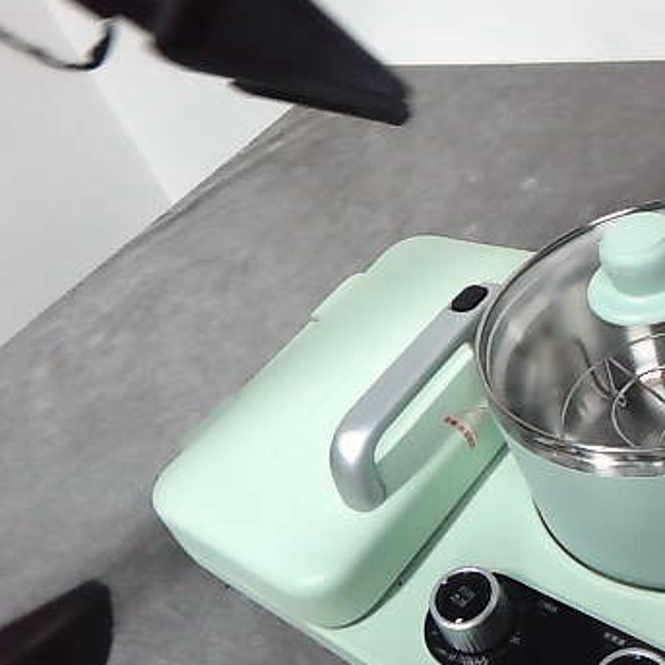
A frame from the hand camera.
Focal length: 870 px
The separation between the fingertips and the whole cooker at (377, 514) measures 300 millimeters.
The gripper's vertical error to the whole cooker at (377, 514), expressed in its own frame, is 133 millimeters down.
